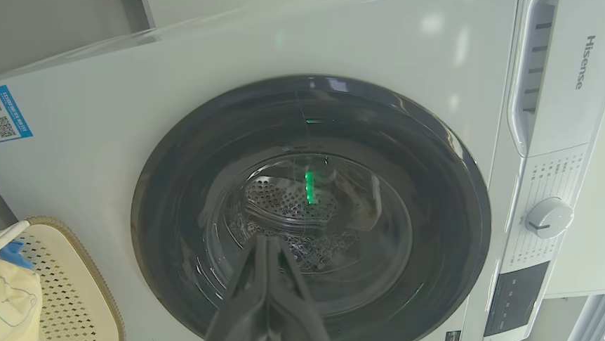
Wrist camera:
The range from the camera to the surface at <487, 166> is 447mm.
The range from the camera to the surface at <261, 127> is 400mm.
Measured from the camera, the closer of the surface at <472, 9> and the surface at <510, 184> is the surface at <472, 9>.
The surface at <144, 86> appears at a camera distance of 376mm.
